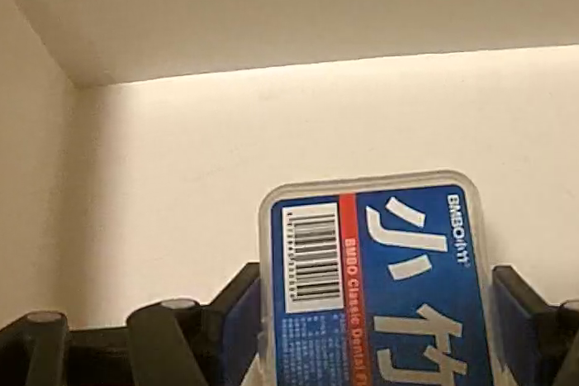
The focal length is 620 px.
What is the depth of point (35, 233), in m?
0.193
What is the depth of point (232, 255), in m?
0.218
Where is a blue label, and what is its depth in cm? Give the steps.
Pixel: (382, 345)
Edges: (274, 328), (485, 313)
Size in the image = sqrt((485 - 274)^2 + (328 - 313)^2) = 212 px
Real size: about 4.6 cm
Distance from the camera = focal length * real size / size in the image = 620 * 4.6 / 212 = 13.5 cm
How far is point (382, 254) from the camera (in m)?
0.136
